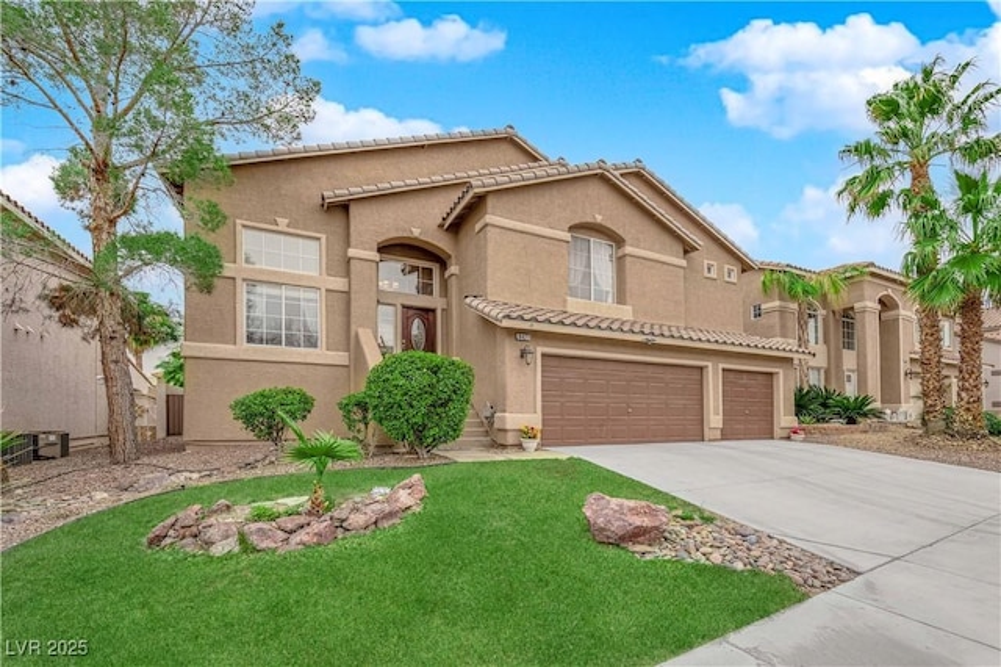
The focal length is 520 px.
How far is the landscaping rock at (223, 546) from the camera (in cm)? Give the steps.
Edges: (208, 550), (239, 542)
Actual size ≈ 34.9 cm
Size in the image = sqrt((239 - 208)^2 + (550 - 542)^2) = 32 px
Depth = focal length * actual size / size in the image = 520 * 34.9 / 32 = 567.1 cm
